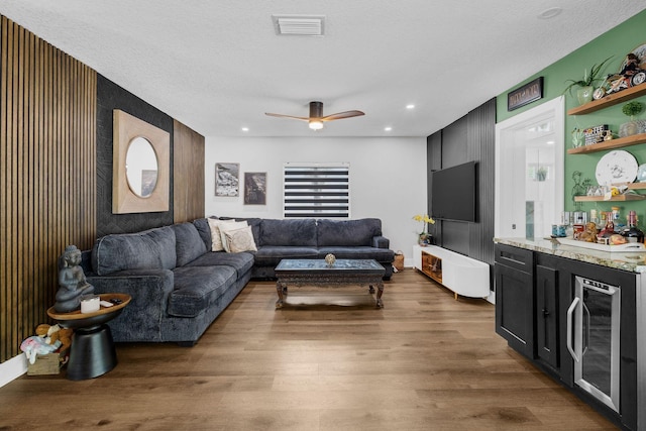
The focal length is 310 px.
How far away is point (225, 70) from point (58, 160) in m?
1.62

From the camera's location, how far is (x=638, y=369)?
1.51 meters

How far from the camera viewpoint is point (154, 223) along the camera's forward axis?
13.3 ft

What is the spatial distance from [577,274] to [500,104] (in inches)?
97.5

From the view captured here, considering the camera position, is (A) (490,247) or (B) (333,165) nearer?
(A) (490,247)

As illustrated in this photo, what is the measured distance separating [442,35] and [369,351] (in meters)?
2.57

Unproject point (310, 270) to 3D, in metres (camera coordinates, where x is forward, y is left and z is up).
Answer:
(3.59, 0.15, -0.64)

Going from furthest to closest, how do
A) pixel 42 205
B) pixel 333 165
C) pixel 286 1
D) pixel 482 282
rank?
1. pixel 333 165
2. pixel 482 282
3. pixel 42 205
4. pixel 286 1

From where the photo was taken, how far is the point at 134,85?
330cm

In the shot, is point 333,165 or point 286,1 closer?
point 286,1

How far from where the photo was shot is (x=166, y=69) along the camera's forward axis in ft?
9.46

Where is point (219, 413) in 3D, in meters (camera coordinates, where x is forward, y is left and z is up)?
(1.81, 0.61, -1.17)

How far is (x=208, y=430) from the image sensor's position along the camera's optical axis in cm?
167

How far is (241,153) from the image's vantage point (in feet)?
19.0

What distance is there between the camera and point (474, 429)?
168 cm

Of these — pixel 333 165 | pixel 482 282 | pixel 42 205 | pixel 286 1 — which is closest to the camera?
pixel 286 1

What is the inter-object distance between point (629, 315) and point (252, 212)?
5.20 m

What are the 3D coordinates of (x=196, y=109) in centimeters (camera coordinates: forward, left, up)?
(413, 171, 143)

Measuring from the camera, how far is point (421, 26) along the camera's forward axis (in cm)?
220

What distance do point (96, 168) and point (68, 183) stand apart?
0.41 metres

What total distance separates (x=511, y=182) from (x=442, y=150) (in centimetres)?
178

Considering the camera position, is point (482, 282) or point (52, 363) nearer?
point (52, 363)

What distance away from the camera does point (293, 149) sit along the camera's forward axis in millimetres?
5816
